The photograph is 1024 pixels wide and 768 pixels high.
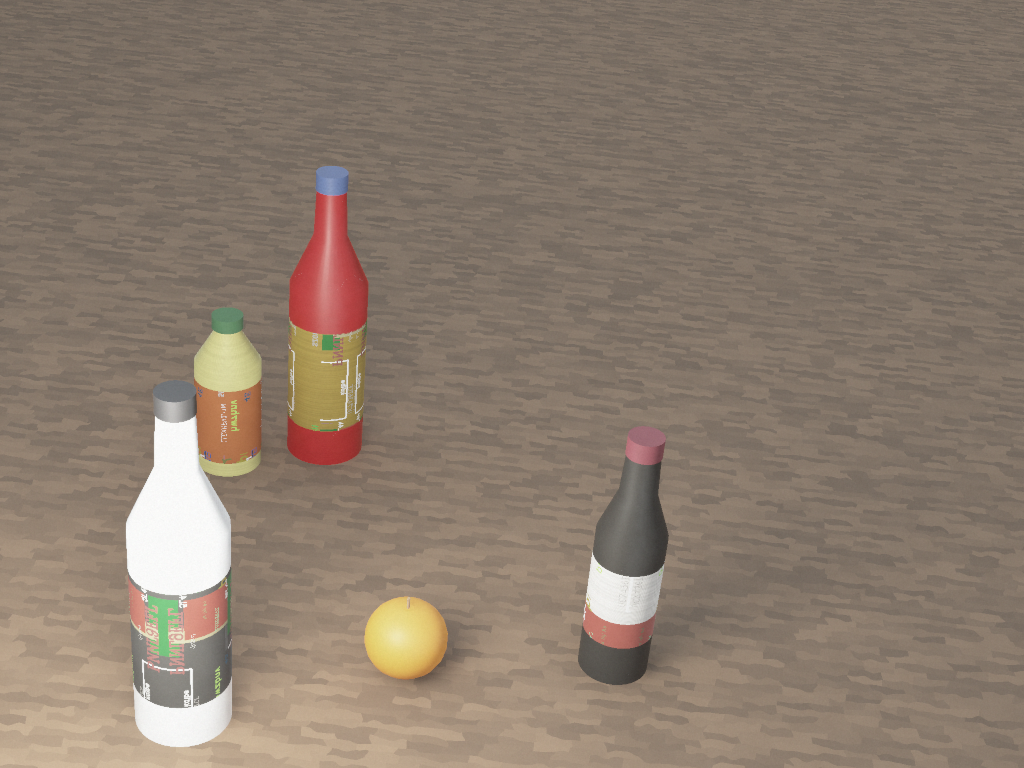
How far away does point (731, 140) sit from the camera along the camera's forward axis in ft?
7.990

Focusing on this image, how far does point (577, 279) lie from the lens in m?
1.974

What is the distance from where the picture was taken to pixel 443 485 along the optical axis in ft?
5.102

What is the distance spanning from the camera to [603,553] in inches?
49.82

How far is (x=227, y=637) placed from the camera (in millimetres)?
1197

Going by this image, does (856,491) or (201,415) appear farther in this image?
(856,491)

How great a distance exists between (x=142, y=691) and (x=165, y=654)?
0.052 meters

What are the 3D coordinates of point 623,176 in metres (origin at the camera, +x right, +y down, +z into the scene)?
(0.162, -0.302, 2.274)

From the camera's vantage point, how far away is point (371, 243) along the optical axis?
201.2 centimetres

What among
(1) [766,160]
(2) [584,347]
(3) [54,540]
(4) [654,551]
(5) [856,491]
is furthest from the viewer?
(1) [766,160]

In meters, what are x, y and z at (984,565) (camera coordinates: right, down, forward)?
(0.459, 0.176, 1.516)

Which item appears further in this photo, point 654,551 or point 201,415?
point 201,415

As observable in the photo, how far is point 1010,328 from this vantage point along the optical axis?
1.959m

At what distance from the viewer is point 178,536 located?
1.121 m

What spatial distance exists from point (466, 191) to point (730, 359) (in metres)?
0.532

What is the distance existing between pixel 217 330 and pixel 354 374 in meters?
0.142

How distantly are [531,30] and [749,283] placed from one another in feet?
3.273

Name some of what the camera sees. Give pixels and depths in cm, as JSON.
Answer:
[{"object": "bottle", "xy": [228, 397], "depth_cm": 149.0}]
